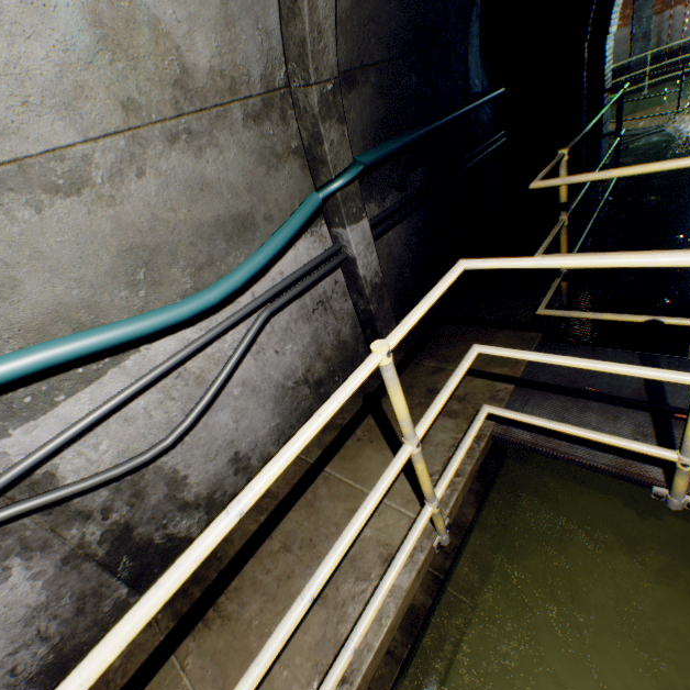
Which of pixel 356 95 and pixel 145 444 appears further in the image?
pixel 356 95

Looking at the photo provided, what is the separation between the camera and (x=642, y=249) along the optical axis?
522 centimetres

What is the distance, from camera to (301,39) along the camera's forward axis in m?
2.06

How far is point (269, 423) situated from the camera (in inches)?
107

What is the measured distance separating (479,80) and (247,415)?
4683 millimetres

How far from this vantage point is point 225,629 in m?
1.86

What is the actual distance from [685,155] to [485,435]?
9584 mm

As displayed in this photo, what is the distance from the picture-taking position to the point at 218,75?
193 centimetres

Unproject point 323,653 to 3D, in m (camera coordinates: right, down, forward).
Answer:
(-0.10, 1.43, 1.63)

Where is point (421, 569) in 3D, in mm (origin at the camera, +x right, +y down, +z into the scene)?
(394, 1160, 1824)

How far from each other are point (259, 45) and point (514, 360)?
273cm

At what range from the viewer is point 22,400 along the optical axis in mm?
1622

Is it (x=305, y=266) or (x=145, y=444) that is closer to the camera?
(x=145, y=444)

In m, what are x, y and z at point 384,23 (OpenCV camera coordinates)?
(0.31, -2.54, 2.77)

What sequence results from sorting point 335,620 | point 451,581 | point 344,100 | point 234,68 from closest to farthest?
point 335,620 → point 234,68 → point 451,581 → point 344,100

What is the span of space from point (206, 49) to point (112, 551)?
2.80 m

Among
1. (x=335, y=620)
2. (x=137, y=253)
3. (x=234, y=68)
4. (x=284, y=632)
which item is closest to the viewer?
(x=284, y=632)

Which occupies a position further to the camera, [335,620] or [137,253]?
[137,253]

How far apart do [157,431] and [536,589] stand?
267 cm

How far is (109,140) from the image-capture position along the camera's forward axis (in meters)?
1.64

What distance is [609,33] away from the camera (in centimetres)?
611

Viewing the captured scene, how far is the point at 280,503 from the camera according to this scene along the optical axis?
239 cm

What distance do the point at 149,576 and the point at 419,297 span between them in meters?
3.44
